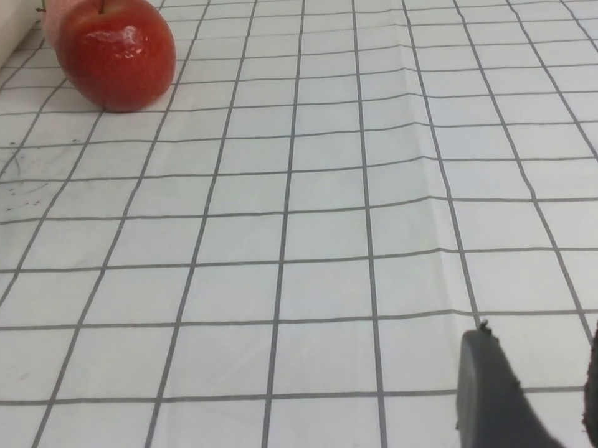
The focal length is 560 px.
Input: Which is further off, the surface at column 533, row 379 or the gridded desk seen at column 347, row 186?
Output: In this photo, of the surface at column 533, row 379 and the gridded desk seen at column 347, row 186, the more distant one is the gridded desk seen at column 347, row 186.
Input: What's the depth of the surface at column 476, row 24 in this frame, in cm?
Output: Along the camera's viewing axis, the surface at column 476, row 24 is 45.2cm out.
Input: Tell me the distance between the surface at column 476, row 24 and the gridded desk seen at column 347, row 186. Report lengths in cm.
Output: Measured point to point, the surface at column 476, row 24 and the gridded desk seen at column 347, row 186 are 21.9cm apart.
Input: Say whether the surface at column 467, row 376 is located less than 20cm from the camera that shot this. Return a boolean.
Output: true
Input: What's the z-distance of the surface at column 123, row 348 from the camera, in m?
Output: The depth of the surface at column 123, row 348 is 0.261m.
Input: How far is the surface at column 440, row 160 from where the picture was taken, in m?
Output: The surface at column 440, row 160 has a depth from the camera of 0.333m.
